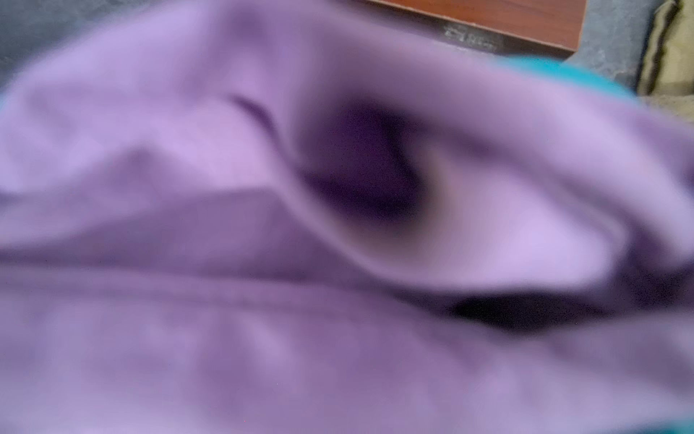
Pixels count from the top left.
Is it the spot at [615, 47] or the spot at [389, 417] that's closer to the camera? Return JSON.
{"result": "spot at [389, 417]"}
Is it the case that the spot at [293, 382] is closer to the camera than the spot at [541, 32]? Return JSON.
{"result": true}
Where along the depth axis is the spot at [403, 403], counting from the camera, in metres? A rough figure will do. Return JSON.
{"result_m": 0.07}
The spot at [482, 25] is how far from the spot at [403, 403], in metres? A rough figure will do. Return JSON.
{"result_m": 0.17}
